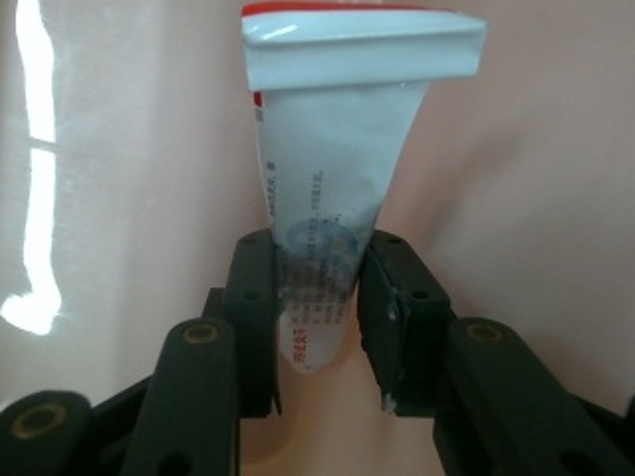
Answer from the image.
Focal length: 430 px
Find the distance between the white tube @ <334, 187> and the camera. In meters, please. Its depth is about 0.088 m.
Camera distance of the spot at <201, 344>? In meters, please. It's about 0.067 m away.
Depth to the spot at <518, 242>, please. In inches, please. The camera is 8.3 in from the spot at <518, 242>.
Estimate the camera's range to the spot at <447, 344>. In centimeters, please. Around 7.5 cm.
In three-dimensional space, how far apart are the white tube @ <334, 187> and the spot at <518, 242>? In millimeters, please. roughly 154 mm
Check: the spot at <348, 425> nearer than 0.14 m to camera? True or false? false
